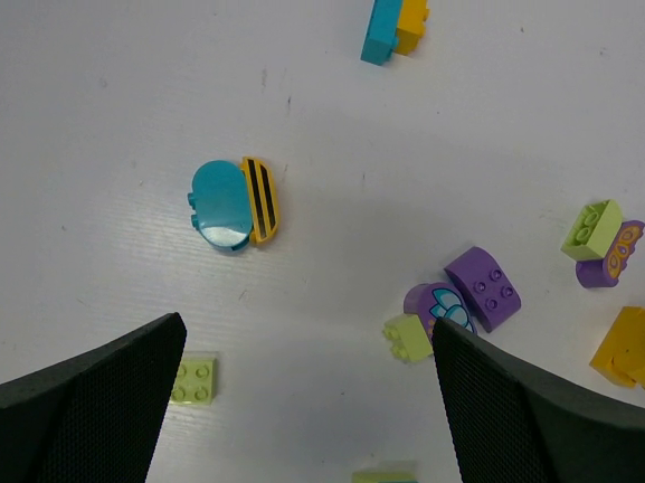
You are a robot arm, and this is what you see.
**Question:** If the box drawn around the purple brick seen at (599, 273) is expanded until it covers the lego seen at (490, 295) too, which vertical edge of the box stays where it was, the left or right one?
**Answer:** Right.

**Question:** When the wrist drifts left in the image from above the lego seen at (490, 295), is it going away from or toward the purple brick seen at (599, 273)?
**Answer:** Away from.

